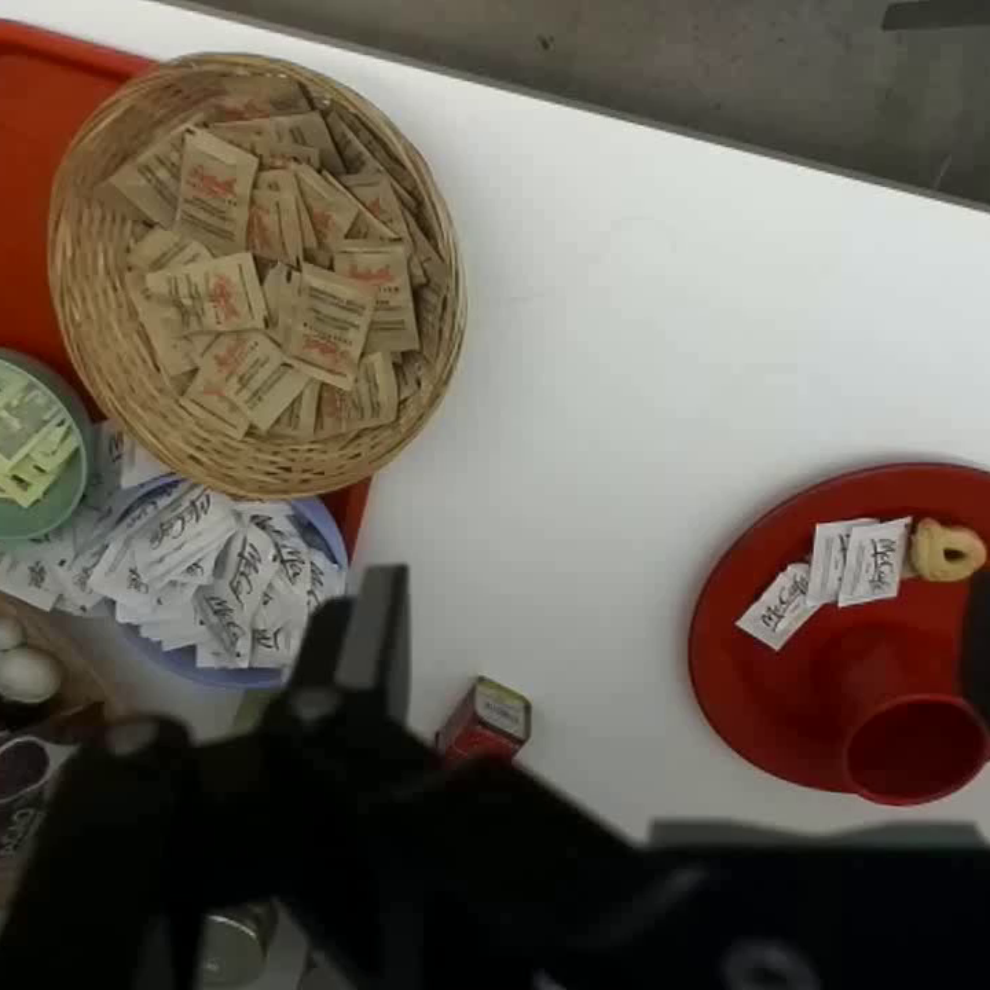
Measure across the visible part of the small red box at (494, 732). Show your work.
Physical size: about 5.6 cm
Endpoints: (455, 705), (520, 750)
Size in the image = sqrt((520 - 455)^2 + (750 - 705)^2) = 79 px
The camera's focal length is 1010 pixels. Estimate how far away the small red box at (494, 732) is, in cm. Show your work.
Distance from the camera = focal length * physical size / size in the image = 1010 * 5.6 / 79 = 71.6 cm
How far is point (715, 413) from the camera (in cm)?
63.1
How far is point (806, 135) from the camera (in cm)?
136.4
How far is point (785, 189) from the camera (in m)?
0.572
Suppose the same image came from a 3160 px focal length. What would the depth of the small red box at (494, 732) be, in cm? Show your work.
Distance from the camera = focal length * physical size / size in the image = 3160 * 5.6 / 79 = 224.0 cm
